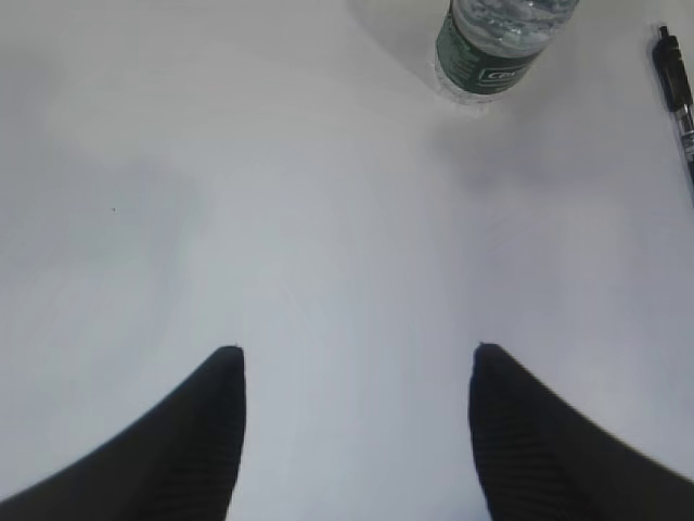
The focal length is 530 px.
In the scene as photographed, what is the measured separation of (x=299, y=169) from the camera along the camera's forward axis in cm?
36.7

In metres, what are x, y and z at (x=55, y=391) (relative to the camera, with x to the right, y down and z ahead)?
(-0.195, 0.099, 0.359)

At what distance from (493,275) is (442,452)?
0.120 m

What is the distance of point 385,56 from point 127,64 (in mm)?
180

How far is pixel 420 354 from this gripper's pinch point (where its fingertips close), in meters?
0.242

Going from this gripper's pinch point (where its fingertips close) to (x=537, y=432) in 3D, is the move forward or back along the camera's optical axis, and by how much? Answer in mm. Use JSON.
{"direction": "back", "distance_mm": 37}

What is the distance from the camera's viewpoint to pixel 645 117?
0.364 meters

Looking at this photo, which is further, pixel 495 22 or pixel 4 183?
pixel 4 183

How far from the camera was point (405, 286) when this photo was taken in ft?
1.176

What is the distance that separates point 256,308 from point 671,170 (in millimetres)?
293

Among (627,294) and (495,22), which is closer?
(495,22)

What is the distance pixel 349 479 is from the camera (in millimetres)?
350

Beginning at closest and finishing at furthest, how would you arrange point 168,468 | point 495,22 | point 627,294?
point 168,468 → point 495,22 → point 627,294

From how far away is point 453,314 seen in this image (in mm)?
356

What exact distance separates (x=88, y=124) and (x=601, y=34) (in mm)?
359

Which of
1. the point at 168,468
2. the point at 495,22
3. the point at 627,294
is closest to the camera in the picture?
the point at 168,468

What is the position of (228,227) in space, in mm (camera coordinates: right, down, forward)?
(-82, -10, 365)

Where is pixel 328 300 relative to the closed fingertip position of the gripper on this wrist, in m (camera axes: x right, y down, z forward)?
(-0.016, 0.007, 0.239)

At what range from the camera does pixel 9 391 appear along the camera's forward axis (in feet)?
1.182

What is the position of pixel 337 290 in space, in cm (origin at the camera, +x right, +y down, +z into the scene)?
(-0.7, 3.2, 36.0)

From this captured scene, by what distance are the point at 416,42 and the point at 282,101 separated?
4.01 inches

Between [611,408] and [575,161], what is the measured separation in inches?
6.46

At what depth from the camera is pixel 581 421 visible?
8.7 cm

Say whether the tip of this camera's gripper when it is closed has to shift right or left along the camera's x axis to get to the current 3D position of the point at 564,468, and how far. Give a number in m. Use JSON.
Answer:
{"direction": "right", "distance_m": 0.028}

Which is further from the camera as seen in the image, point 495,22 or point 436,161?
point 436,161

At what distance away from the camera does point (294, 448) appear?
1.155ft

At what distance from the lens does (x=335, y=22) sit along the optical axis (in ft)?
1.230
